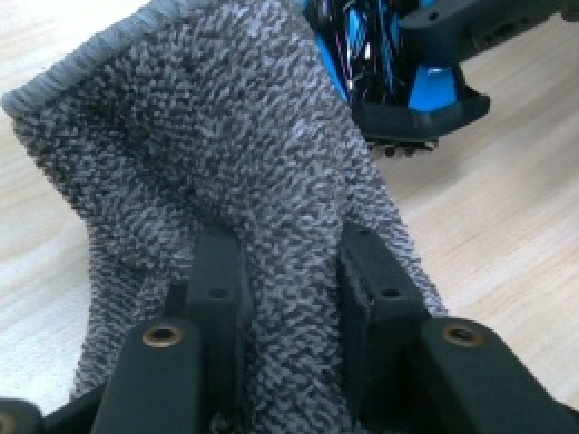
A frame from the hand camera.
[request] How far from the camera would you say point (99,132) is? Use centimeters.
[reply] 8.4 centimeters
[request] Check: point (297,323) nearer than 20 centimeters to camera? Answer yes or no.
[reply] yes
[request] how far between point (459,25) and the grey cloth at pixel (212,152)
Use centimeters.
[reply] 11.2 centimeters
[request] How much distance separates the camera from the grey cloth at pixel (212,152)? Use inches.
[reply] 3.2 inches
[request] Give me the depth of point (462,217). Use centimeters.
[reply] 18.6 centimeters
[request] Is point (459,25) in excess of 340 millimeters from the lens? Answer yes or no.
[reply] no
